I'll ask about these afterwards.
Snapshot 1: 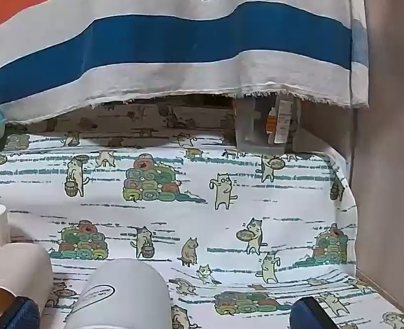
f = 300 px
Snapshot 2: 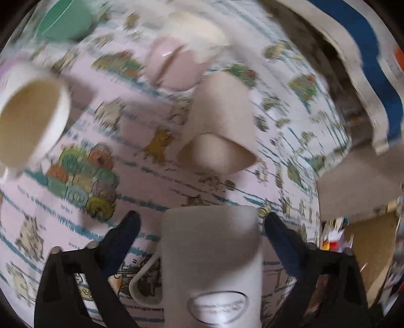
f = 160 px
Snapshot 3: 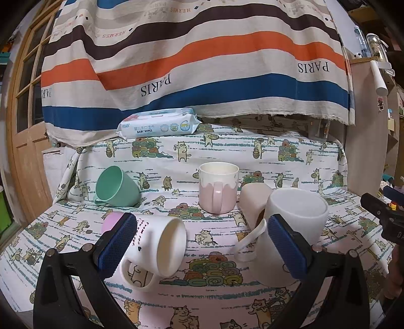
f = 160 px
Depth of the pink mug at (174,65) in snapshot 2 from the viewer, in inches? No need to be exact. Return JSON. {"estimate_in": 6}
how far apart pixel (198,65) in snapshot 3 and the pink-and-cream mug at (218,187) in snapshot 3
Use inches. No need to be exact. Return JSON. {"estimate_in": 13}
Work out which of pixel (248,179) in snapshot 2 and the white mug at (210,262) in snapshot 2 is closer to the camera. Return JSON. {"estimate": "white mug at (210,262) in snapshot 2"}
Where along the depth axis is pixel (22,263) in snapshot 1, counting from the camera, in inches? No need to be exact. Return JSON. {"estimate_in": 9}
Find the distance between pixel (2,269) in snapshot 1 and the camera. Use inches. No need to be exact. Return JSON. {"estimate_in": 8}
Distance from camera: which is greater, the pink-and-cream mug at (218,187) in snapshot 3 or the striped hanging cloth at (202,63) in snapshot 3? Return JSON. {"estimate": "striped hanging cloth"}
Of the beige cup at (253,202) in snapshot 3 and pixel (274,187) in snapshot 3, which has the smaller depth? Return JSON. {"estimate": "beige cup at (253,202) in snapshot 3"}
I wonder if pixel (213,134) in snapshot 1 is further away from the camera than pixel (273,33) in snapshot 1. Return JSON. {"estimate": true}
